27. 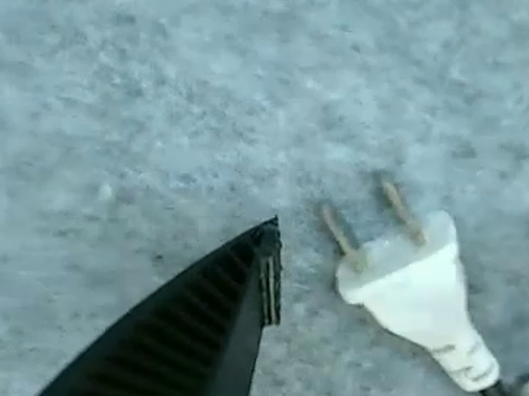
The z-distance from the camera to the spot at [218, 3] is 10.5 centimeters.
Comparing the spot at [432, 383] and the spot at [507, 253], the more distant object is the spot at [432, 383].
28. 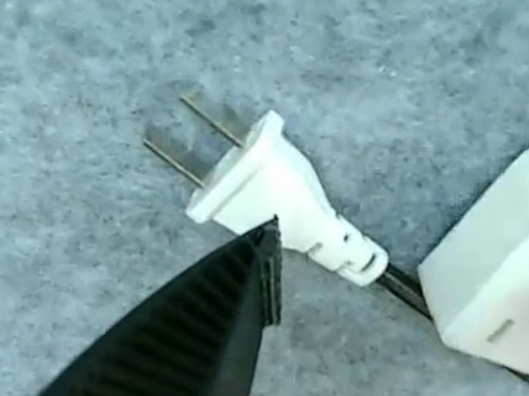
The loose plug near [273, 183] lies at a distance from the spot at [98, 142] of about 3.7 centimeters.
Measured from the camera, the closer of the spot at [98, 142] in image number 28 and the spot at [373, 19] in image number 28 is the spot at [373, 19] in image number 28.
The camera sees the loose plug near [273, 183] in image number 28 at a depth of 12.4 centimeters.
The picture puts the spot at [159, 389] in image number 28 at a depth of 9.2 centimeters.
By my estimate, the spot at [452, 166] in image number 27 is 11.9 centimeters from the camera.
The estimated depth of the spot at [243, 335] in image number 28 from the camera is 10.9 centimeters.
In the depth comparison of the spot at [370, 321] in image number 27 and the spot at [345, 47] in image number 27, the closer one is the spot at [345, 47] in image number 27.
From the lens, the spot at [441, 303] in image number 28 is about 13.2 centimeters away.
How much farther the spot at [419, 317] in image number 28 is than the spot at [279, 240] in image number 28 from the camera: 2.8 centimeters.
